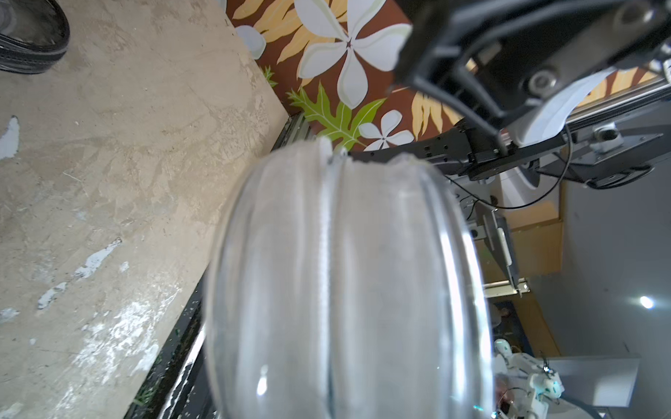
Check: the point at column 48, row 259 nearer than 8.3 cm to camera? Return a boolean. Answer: false
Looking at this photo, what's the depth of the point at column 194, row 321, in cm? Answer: About 27.5 cm from the camera.
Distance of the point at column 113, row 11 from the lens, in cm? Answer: 28.0 cm.
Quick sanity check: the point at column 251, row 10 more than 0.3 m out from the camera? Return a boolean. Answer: true
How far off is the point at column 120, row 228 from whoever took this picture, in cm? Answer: It's roughly 23.1 cm from the lens.
